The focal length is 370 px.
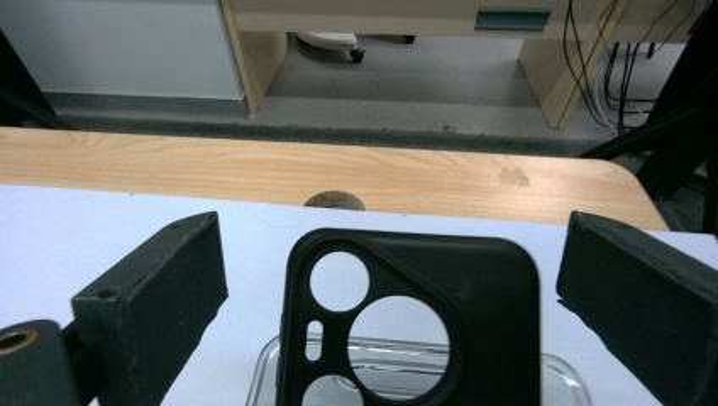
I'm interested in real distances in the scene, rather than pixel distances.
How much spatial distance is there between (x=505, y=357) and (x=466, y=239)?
3.5cm

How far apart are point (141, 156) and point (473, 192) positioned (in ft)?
0.968

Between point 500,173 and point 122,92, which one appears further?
point 122,92

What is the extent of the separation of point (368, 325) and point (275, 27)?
1246mm

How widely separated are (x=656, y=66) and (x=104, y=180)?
2148 mm

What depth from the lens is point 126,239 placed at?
24.3 centimetres

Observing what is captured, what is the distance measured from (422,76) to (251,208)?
157.3 centimetres

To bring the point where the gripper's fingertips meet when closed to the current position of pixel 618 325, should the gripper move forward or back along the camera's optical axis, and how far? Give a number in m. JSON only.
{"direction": "back", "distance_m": 0.036}

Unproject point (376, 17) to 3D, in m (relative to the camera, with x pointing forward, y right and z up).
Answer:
(1.164, 0.060, 0.588)

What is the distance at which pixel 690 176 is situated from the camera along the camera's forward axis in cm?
105.4

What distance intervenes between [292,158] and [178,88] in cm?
128.7

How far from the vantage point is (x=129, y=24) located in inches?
47.79

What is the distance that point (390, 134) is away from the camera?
1378 mm

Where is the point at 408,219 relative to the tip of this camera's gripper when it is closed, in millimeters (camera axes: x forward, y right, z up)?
(141, 26, -5)

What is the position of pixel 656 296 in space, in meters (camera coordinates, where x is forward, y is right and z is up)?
(0.068, 0.055, -0.017)

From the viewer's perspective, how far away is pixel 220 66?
4.291 ft

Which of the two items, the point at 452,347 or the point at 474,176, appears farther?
the point at 474,176

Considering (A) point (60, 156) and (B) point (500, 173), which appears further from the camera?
(A) point (60, 156)

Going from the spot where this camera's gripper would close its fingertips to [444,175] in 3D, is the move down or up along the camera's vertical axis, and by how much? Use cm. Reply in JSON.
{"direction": "up", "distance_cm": 3.0}

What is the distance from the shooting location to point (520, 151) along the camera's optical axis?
4.295ft

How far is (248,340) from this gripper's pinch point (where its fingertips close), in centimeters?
12.5

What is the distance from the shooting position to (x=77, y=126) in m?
1.432

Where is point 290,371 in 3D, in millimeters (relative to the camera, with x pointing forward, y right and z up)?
(107, -20, -49)

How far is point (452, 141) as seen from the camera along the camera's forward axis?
1.351 m

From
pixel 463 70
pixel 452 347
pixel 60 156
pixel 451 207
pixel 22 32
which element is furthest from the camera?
pixel 463 70

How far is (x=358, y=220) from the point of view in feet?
0.825

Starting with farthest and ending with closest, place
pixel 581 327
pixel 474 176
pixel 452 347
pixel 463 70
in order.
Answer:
pixel 463 70
pixel 474 176
pixel 581 327
pixel 452 347
